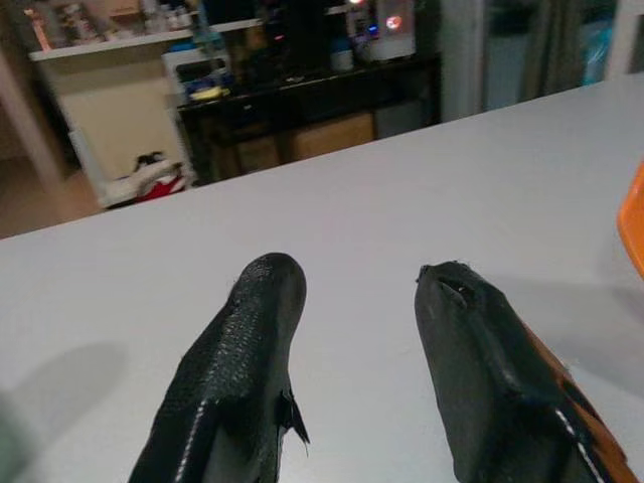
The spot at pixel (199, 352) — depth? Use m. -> 0.064
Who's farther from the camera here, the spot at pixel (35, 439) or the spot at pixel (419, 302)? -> spot at pixel (35, 439)
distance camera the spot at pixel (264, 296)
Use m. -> 0.076
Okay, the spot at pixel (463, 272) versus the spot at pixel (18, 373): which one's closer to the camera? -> spot at pixel (463, 272)
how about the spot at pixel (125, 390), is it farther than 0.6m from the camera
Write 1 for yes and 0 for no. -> 0
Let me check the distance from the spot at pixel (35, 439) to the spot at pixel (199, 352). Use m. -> 0.269
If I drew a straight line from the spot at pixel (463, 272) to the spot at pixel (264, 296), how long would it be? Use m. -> 0.039
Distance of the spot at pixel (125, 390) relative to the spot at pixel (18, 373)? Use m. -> 0.103
